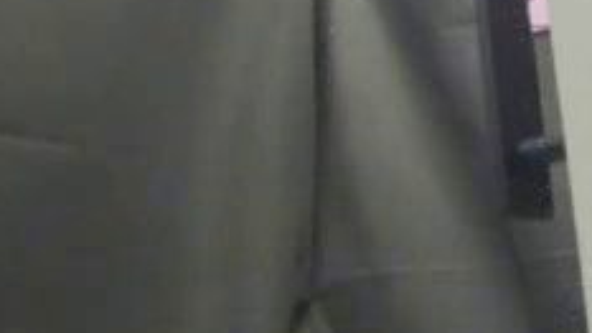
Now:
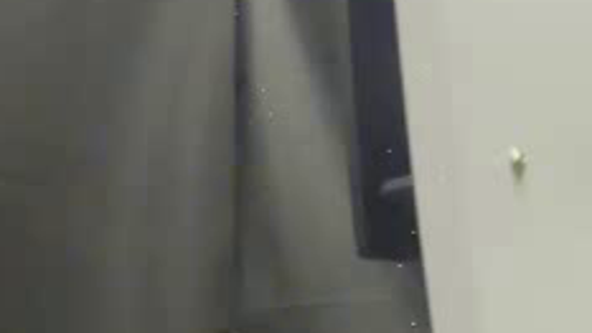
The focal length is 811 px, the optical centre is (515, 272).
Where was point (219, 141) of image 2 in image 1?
[301, 113]
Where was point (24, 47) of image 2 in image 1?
[105, 19]
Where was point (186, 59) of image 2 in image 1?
[267, 33]
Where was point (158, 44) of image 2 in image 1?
[239, 18]
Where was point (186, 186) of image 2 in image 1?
[268, 158]
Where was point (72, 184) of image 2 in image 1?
[155, 154]
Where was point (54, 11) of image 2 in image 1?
out of view
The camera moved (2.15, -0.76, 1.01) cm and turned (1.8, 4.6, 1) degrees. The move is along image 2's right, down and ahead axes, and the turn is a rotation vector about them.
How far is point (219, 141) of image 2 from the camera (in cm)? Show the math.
In image 1: (301, 113)
Lens distortion: too large to triangulate
Estimated depth ≈ 120.2 cm
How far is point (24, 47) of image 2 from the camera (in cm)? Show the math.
In image 1: (105, 19)
Lens distortion: too large to triangulate
Estimated depth ≈ 96.6 cm
